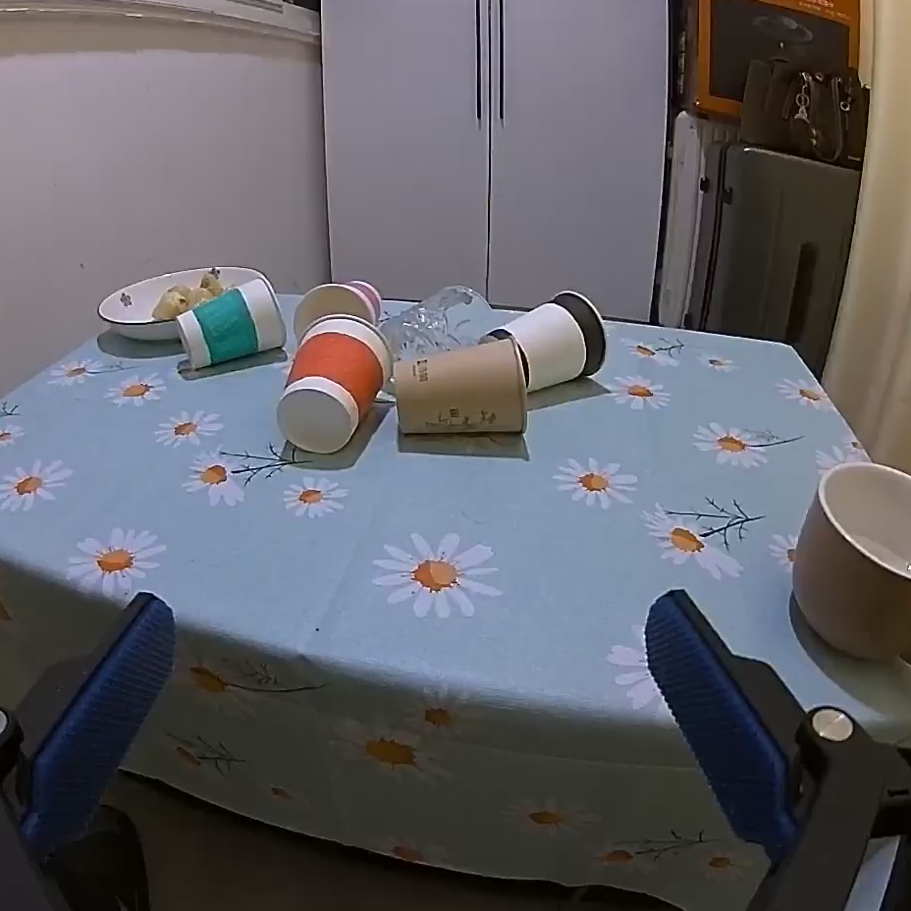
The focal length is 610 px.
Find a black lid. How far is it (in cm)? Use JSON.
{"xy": [590, 331], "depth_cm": 47.2}
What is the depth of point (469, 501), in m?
0.368
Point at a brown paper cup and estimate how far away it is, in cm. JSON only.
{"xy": [460, 394], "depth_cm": 40.3}
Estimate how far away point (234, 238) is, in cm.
137.2
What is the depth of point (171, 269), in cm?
116.6
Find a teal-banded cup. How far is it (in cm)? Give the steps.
Pixel: (230, 325)
Endpoints: (181, 338), (280, 310)
Span in pixels = √((280 − 181)² + (338 − 310)²) = 103 px
Physical span ≈ 9.5 cm
Distance = focal length × physical span ÷ span in pixels = 610 × 9.5 ÷ 103 = 56.3 cm
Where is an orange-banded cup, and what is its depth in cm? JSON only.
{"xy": [333, 384], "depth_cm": 39.7}
